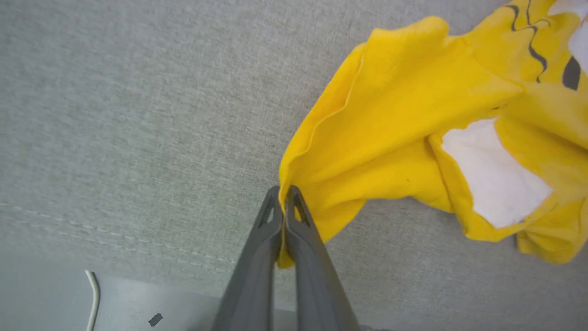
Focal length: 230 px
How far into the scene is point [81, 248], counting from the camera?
9.8 cm from the camera.
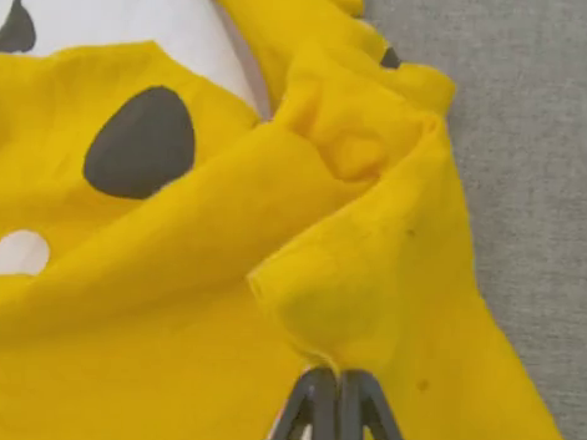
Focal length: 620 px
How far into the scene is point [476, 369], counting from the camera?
13.9 cm from the camera.
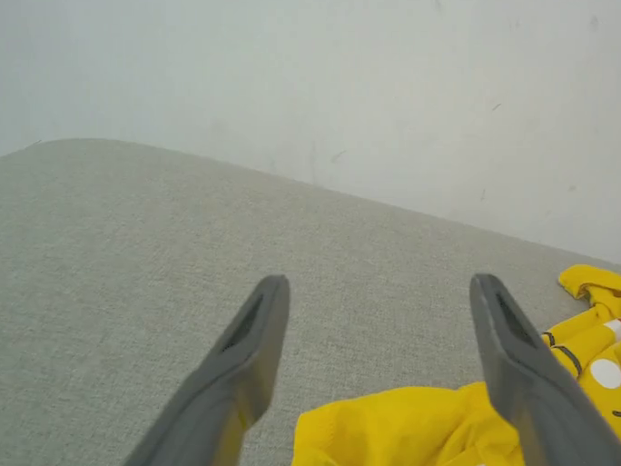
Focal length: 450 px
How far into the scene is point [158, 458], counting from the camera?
6.7 cm from the camera.
